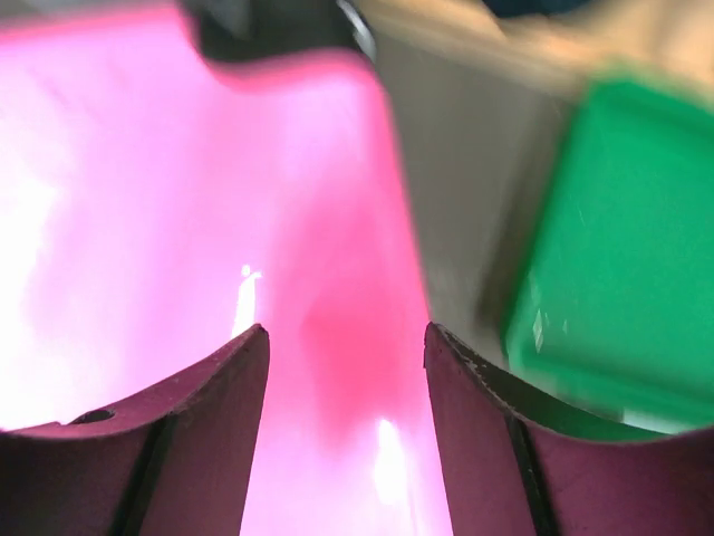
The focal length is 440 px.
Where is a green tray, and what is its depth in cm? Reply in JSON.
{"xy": [610, 323], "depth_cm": 40.5}
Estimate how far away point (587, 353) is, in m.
0.41
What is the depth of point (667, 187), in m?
0.40
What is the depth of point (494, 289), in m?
0.40
